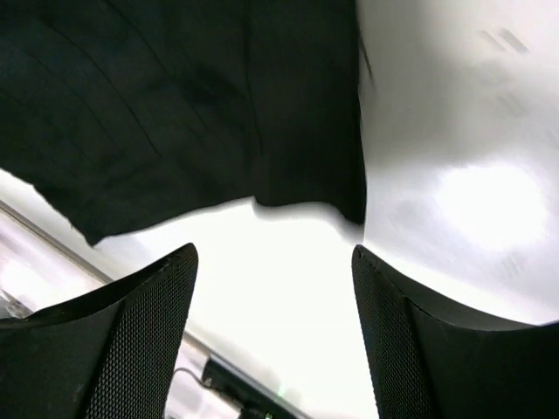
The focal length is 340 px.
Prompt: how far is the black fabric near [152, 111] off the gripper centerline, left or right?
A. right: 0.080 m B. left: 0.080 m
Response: B.

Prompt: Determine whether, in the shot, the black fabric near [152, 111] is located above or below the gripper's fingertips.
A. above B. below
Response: A.

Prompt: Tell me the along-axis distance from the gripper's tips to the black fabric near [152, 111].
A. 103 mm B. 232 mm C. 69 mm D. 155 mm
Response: A.

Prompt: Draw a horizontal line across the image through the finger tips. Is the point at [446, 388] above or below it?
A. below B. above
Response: A.

